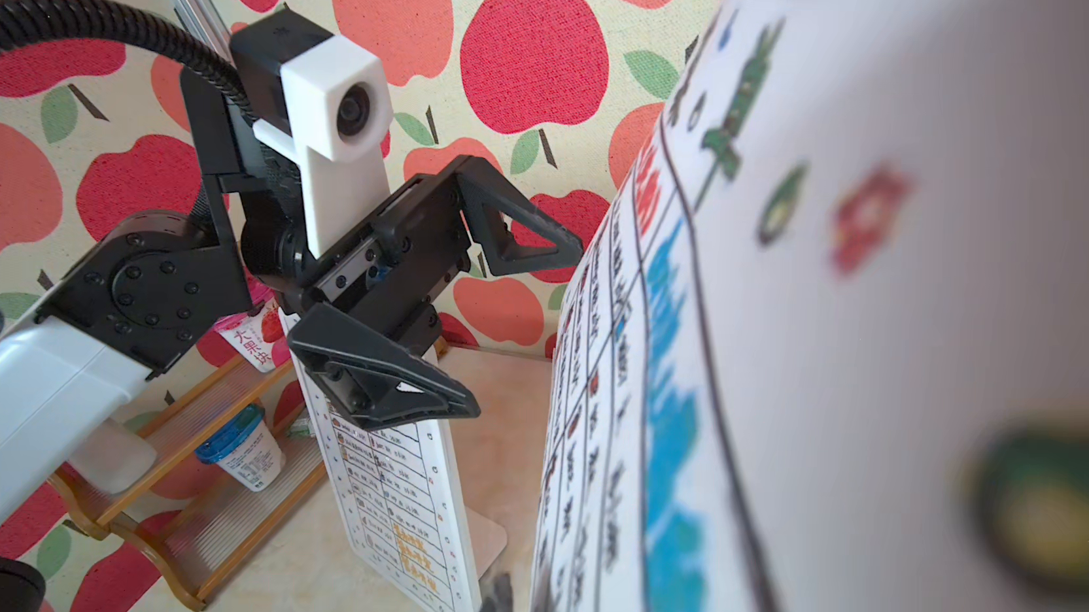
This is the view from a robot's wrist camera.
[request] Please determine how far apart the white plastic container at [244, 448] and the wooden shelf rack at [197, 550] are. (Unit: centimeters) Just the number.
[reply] 15
